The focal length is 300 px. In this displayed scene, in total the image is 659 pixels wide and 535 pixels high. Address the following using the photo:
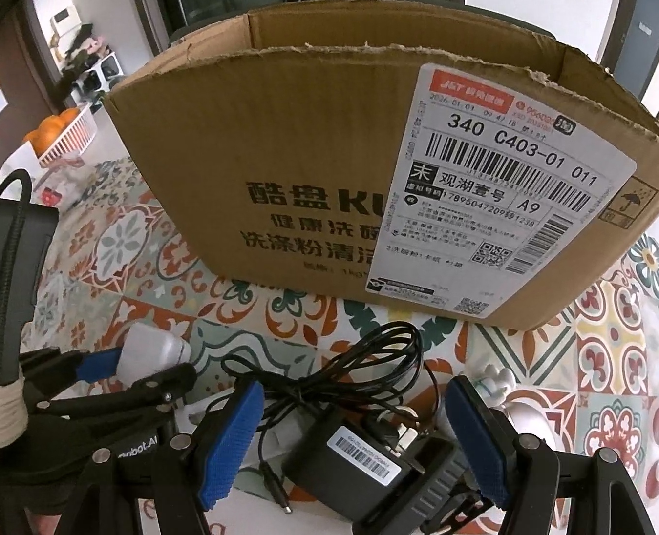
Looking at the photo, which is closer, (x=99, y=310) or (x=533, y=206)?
(x=533, y=206)

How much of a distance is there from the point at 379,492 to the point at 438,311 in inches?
4.23

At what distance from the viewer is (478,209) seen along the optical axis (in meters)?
0.096

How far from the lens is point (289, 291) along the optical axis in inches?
8.08

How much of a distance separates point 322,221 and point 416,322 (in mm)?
97

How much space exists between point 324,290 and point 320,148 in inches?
4.08

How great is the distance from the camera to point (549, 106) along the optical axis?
0.182 feet

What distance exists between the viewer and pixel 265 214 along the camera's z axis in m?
0.133

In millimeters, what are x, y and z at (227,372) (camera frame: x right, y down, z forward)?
(-65, 64, 174)

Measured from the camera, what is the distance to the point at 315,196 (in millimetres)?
115

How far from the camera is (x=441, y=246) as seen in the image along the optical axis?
0.391 feet

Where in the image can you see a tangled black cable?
(350, 361)

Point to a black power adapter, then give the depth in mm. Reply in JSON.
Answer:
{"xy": [345, 469], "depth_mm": 114}

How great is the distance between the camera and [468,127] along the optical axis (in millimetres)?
72

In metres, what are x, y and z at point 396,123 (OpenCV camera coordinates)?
(0.018, -0.042, 0.079)

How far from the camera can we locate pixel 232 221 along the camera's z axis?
0.472 feet

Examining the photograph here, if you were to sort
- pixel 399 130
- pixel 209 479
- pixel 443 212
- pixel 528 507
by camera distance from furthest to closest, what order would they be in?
pixel 443 212
pixel 399 130
pixel 209 479
pixel 528 507

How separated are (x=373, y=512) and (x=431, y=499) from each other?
2.9 cm

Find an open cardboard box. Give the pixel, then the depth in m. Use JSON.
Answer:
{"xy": [301, 161], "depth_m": 0.101}

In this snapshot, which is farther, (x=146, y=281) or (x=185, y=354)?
(x=146, y=281)
